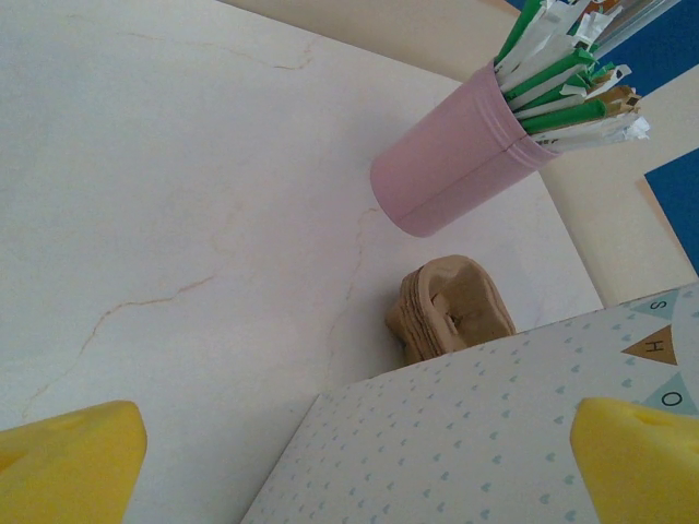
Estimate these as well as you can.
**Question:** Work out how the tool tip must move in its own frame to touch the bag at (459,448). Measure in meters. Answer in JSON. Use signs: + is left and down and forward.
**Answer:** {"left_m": -0.039, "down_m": 0.059, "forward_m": 0.044}

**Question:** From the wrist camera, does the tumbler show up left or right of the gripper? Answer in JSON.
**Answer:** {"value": "right"}

